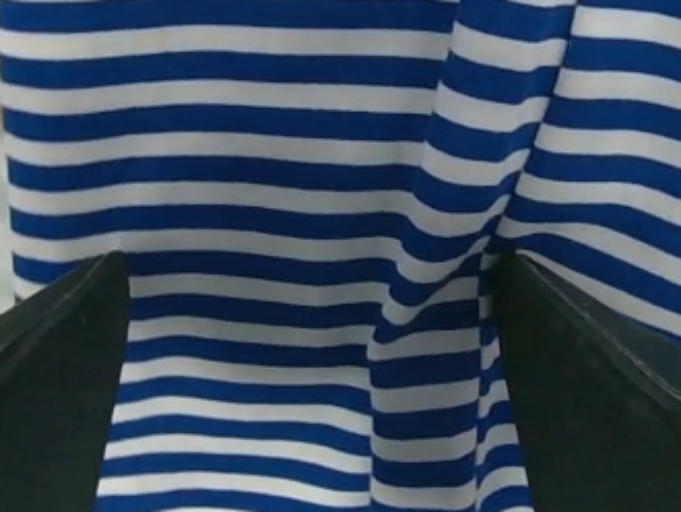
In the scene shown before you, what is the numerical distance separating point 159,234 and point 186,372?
1.18 inches

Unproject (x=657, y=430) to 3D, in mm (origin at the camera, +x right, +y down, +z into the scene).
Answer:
(31, 17, 82)

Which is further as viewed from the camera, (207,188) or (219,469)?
(219,469)

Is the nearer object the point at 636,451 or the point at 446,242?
the point at 636,451

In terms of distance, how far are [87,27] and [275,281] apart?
5.5cm

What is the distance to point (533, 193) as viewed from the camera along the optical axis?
136 mm

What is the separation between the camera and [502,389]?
0.508 ft

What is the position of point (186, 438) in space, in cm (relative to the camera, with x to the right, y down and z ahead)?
(-3.1, 3.6, 16.6)

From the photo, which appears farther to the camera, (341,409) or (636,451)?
(341,409)

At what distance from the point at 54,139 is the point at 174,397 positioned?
0.183 feet

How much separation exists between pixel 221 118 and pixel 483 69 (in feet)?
0.144

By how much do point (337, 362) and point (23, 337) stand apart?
6.9 centimetres

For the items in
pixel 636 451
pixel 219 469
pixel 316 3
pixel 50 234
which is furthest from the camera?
pixel 219 469

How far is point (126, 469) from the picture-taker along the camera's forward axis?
0.168 metres

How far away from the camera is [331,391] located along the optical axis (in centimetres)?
16.0

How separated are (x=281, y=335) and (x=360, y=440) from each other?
27 mm

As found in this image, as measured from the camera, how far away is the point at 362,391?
0.158m

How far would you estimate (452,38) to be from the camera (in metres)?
0.123

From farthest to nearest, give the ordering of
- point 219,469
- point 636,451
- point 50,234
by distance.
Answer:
point 219,469, point 50,234, point 636,451

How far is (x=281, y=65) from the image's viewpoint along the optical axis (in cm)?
13.0

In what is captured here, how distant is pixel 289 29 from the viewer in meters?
0.127

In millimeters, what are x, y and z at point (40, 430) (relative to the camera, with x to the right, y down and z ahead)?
(-38, 22, 103)

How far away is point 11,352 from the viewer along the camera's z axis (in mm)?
96
